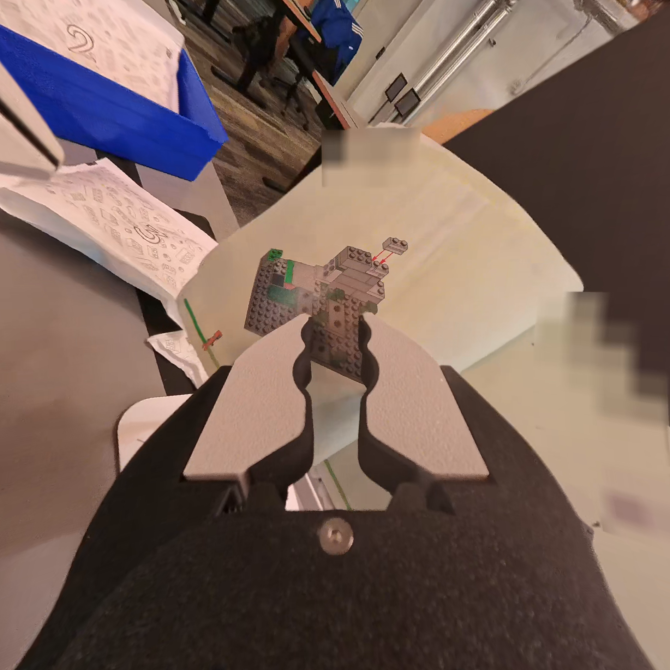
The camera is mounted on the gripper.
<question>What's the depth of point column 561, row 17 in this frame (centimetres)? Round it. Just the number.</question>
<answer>328</answer>
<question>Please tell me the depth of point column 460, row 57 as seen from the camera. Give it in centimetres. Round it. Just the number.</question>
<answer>376</answer>
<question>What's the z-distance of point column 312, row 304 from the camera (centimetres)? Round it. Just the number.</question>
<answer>16</answer>
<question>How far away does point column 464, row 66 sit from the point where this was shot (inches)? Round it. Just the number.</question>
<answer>153</answer>
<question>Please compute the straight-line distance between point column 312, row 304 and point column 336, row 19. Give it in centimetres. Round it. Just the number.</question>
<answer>449</answer>
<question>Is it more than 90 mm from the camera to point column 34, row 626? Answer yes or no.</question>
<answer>Yes</answer>
